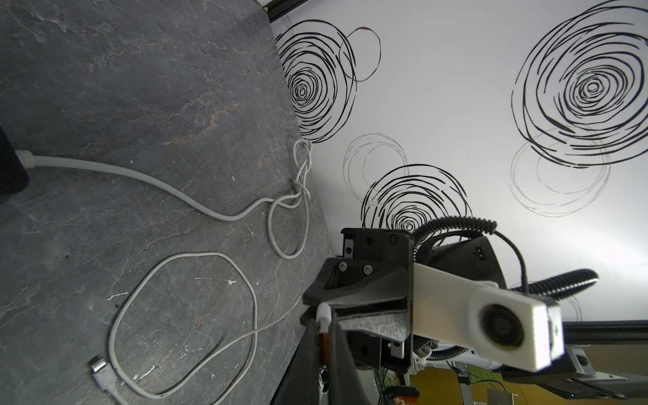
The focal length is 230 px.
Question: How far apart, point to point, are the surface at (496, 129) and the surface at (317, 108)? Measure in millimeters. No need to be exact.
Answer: 486 millimetres

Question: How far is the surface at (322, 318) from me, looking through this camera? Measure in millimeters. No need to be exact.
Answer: 95 millimetres

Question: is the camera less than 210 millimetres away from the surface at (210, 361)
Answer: no

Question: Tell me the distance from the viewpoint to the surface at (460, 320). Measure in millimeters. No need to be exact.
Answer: 150 millimetres

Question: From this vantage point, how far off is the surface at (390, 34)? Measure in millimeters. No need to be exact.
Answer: 602 millimetres

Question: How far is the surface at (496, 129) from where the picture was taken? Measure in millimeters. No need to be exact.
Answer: 583 millimetres

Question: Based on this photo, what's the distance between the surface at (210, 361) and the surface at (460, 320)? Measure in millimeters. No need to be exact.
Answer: 275 millimetres

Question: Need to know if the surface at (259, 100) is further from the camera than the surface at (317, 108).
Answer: no

